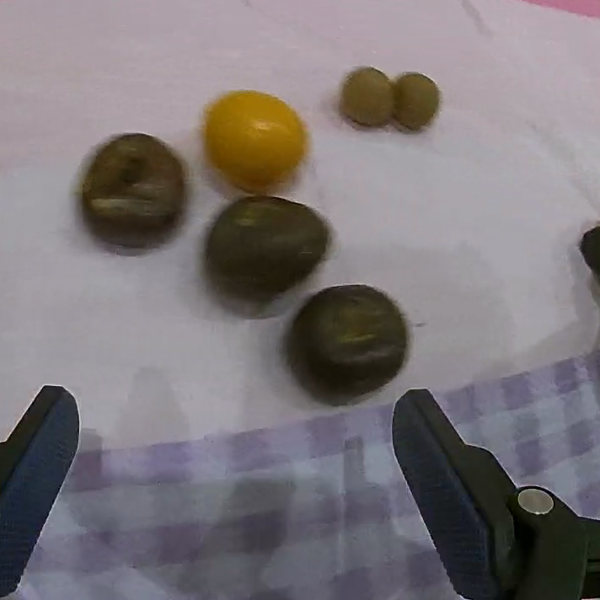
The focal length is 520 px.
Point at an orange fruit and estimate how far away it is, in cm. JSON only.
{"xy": [252, 132], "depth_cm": 17.7}
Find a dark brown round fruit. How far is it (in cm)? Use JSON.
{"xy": [135, 174], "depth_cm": 17.5}
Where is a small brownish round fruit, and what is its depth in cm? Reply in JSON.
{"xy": [415, 90], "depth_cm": 20.9}
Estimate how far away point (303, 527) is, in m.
0.145
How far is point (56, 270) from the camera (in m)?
0.181
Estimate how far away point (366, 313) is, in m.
0.157
